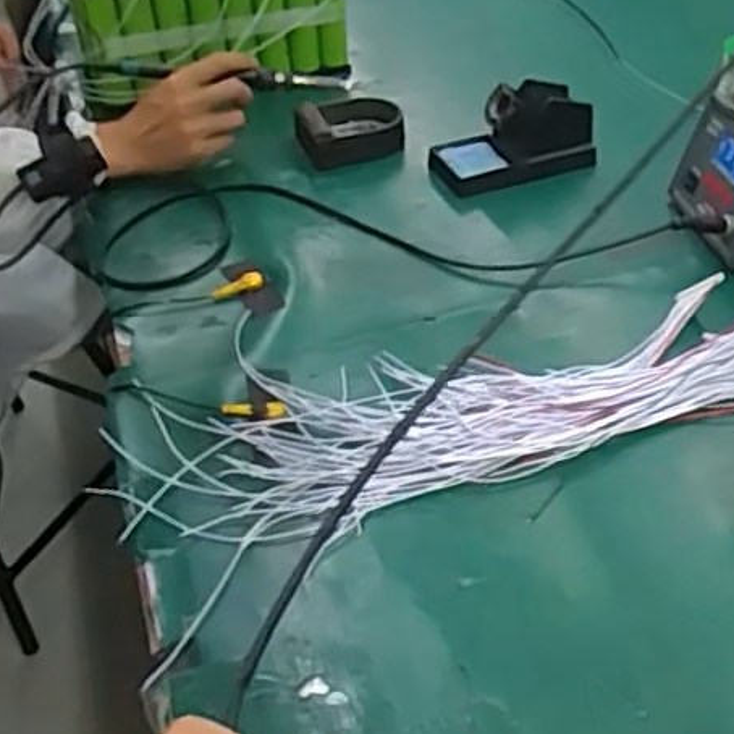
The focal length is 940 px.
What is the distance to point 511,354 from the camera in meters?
0.695

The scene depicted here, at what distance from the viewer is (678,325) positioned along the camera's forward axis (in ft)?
2.263

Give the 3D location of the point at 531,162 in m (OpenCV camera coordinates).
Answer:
(0.156, -0.194, 0.866)

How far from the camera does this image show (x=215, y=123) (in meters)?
0.855

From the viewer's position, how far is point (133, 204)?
858 millimetres

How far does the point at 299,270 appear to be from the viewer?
2.493ft

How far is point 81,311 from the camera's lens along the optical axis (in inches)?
41.52

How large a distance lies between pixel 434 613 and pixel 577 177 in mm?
502

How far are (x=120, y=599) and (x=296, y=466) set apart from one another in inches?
38.01

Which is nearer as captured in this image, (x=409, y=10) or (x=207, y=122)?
(x=207, y=122)

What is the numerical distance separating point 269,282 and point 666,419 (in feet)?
1.073

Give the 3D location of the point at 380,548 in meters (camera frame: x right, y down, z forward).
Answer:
(0.010, 0.107, 0.568)

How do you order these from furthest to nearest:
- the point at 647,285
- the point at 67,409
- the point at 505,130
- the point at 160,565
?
1. the point at 67,409
2. the point at 505,130
3. the point at 647,285
4. the point at 160,565

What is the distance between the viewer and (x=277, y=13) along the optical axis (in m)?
0.965

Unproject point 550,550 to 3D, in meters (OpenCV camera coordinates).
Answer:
(0.115, 0.112, 0.575)

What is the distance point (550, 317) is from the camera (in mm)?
720

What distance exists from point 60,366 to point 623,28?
1.169 metres

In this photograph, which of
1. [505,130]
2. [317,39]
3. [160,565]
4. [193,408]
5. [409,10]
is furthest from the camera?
[409,10]

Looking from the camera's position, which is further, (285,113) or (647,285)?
(285,113)

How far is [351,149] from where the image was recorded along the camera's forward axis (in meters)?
0.896

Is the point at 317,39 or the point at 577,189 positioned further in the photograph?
the point at 317,39

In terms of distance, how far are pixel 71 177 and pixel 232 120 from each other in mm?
146

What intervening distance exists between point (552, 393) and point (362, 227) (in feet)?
0.838
